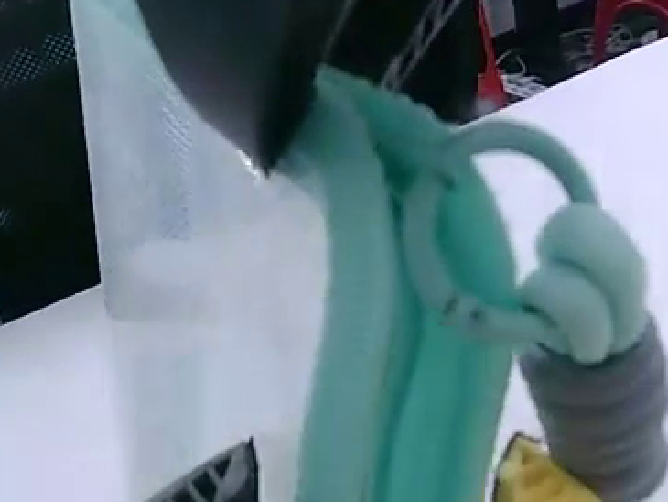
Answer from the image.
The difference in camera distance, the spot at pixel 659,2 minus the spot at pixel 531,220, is one hundred eleven centimetres.
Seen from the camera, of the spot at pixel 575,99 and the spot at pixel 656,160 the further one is the spot at pixel 575,99.
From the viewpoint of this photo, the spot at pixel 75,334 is forty-five centimetres away.
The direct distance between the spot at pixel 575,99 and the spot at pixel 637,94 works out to four centimetres.
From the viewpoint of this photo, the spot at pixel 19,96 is fifty-two centimetres away.
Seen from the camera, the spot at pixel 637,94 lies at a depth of fifty-two centimetres.
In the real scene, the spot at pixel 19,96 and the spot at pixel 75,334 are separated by seventeen centimetres, point to point.
